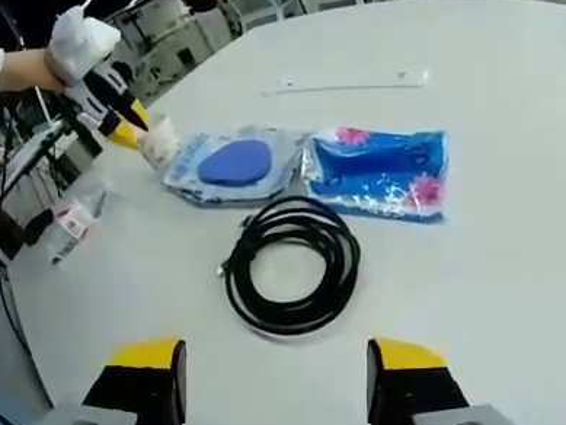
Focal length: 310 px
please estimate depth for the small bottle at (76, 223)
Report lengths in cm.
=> roughly 41.0 cm
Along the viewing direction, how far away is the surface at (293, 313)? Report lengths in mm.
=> roughly 213 mm
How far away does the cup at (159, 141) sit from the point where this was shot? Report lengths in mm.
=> roughly 398 mm
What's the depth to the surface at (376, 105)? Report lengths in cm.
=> roughly 37.0 cm
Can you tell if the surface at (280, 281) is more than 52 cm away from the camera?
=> no
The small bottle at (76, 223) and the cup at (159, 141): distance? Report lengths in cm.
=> roughly 19.5 cm
